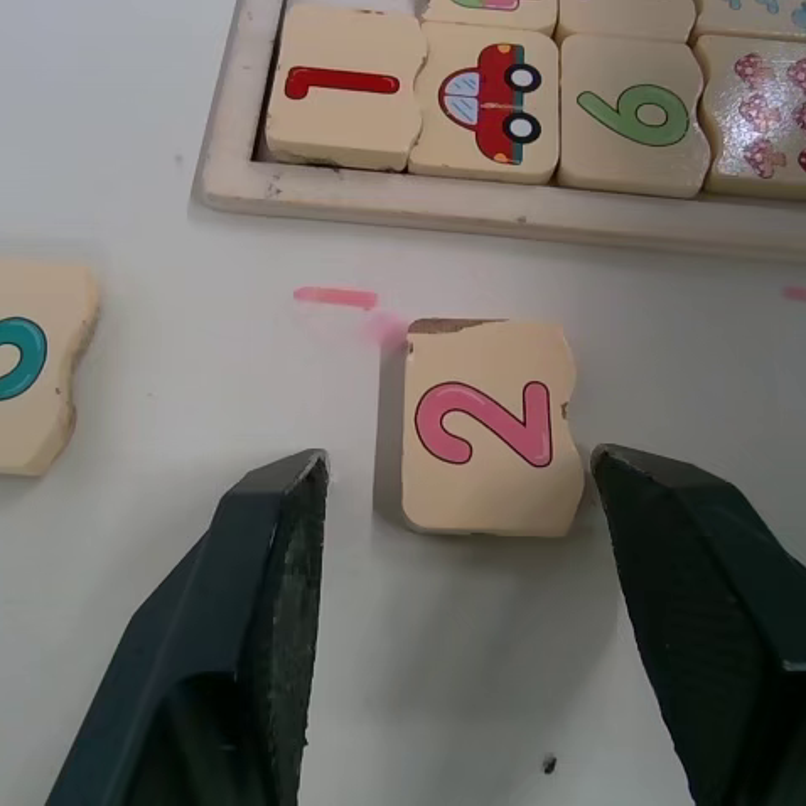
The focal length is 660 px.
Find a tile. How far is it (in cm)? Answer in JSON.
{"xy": [343, 110], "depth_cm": 12.2}
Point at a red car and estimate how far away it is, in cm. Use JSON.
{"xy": [481, 98], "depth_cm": 12.5}
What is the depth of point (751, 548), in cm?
6.7
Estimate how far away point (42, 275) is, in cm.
11.0
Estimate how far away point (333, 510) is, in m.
0.102
